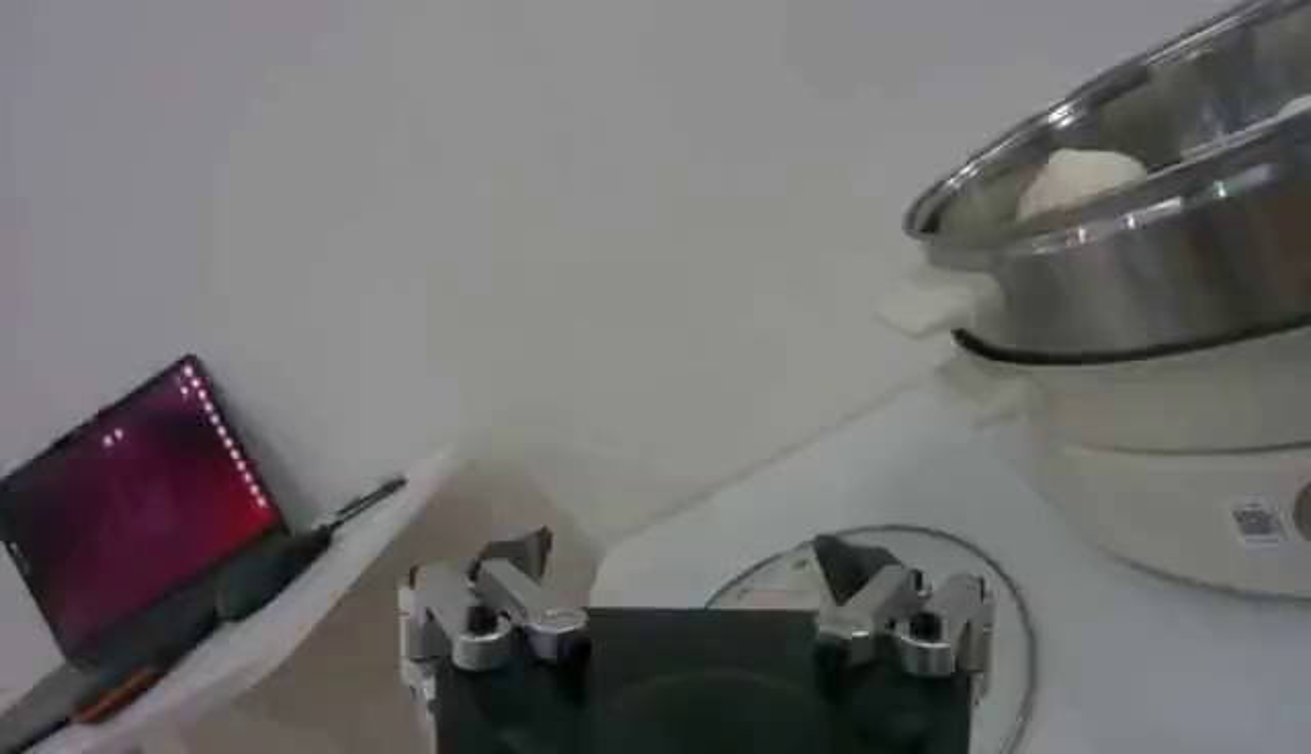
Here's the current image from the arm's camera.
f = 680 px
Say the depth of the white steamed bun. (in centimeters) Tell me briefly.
42.1 centimetres.

